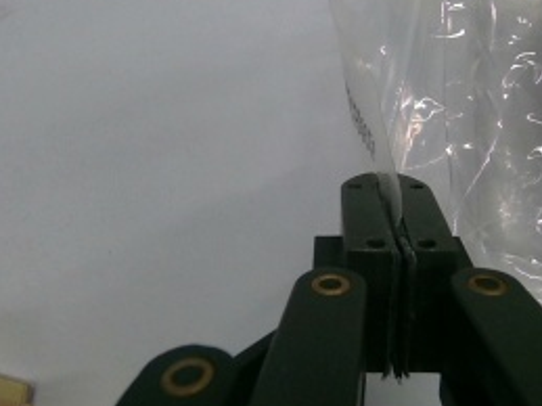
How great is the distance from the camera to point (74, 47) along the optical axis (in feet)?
0.525

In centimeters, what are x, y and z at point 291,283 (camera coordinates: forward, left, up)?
(12.5, -0.6, -2.2)

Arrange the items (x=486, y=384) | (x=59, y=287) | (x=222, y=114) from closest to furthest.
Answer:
(x=486, y=384) < (x=59, y=287) < (x=222, y=114)

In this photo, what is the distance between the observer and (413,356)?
0.079 m

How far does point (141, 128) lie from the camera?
0.478 feet

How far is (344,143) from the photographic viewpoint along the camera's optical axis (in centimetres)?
14.3

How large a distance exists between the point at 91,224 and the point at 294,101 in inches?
2.83

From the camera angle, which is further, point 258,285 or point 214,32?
point 214,32

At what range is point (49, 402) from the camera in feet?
0.365

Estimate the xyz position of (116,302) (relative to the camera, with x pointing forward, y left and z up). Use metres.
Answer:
(0.122, 0.038, -0.025)

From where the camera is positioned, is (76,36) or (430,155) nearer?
(430,155)

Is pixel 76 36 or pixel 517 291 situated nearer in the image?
pixel 517 291

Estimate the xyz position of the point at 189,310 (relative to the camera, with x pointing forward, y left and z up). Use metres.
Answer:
(0.121, 0.020, -0.027)

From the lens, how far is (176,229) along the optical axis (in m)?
0.131

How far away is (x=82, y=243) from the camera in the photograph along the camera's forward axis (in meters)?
0.129

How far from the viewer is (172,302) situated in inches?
4.79

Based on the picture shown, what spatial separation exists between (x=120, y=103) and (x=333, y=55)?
74mm

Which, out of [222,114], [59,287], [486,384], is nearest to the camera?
[486,384]

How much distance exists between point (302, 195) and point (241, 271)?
2.9 cm

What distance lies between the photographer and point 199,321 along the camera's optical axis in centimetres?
12.0

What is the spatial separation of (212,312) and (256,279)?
0.55 inches

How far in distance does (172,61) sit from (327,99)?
0.177 feet

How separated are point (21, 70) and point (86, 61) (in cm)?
1.9
